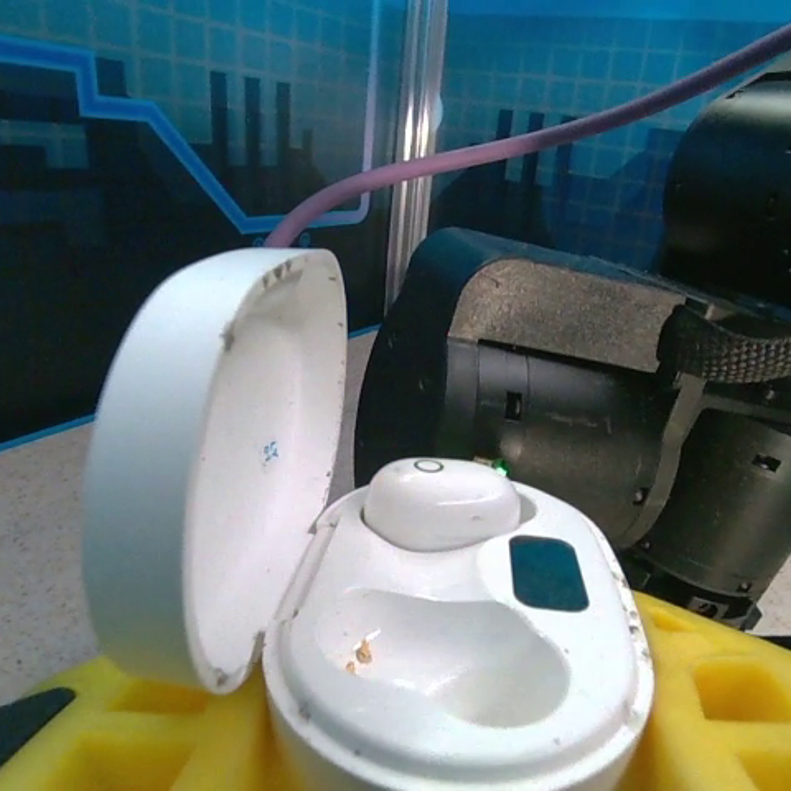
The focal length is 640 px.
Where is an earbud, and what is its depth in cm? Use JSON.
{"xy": [425, 503], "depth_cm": 7.9}
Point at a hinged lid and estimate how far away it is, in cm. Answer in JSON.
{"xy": [261, 424], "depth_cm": 7.8}
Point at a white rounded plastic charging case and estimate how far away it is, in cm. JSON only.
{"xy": [419, 674], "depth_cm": 6.0}
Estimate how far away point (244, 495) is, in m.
0.074
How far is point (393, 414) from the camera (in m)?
0.144
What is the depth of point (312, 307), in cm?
8.5
